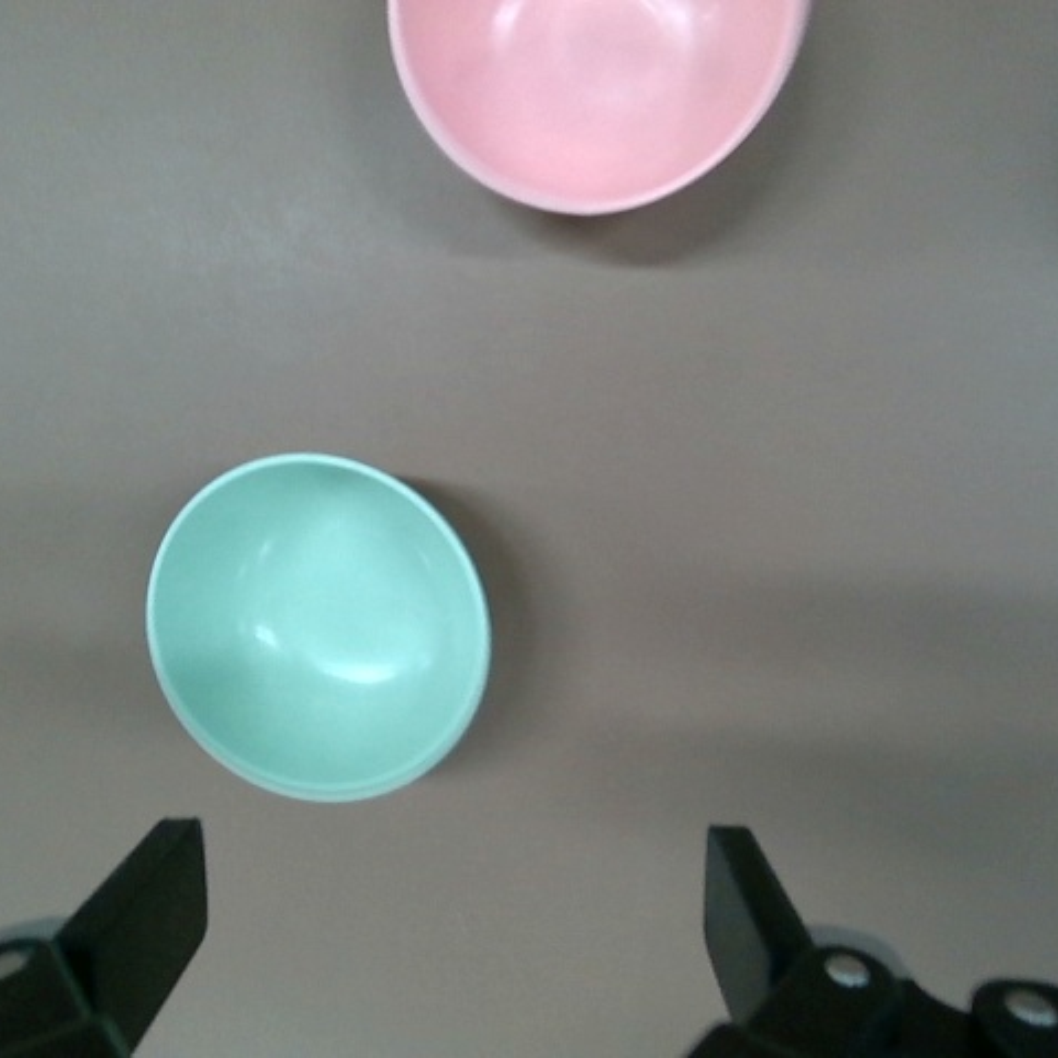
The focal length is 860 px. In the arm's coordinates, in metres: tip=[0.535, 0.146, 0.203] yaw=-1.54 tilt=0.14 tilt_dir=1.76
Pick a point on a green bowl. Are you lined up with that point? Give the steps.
Green bowl: pixel (318, 627)
Where the gripper would land: (554, 605)
Gap right in the image: about -0.103 m
Gap up in the image: about -0.010 m
Image right, in the arm's axes = (cos(yaw), sin(yaw)) = (cos(-1.54), sin(-1.54)) = (0.031, -1.000)
Image up, in the arm's axes = (-sin(yaw), cos(yaw)) = (1.000, 0.031)
Move = gap right * image right + gap up * image up = -0.103 * (0.031, -1.000) + (-0.010) * (1.000, 0.031) = (-0.013, 0.103) m
Goal = tip + move = (0.535, 0.146) + (-0.013, 0.103) = (0.522, 0.249) m
Length of the move = sqrt((-0.013)^2 + 0.103^2) = 0.104 m
Lined up (within 0.02 m)? 0.104 >= 0.02, so no
